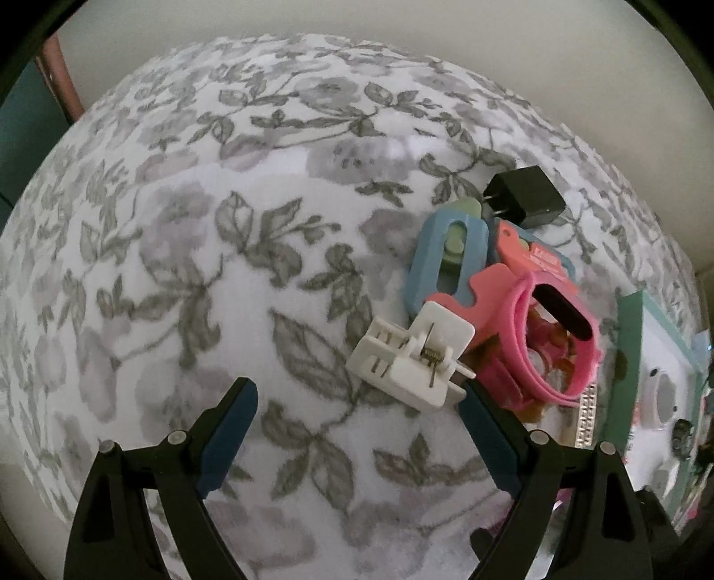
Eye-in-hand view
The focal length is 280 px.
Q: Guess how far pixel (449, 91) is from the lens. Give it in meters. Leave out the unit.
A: 0.22
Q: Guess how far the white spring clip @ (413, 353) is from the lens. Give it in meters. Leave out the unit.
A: 0.10
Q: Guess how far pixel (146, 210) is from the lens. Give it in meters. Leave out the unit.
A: 0.15
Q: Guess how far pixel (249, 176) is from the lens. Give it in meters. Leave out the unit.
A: 0.16
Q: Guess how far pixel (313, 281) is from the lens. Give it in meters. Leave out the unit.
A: 0.15
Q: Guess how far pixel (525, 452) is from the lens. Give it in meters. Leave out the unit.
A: 0.06
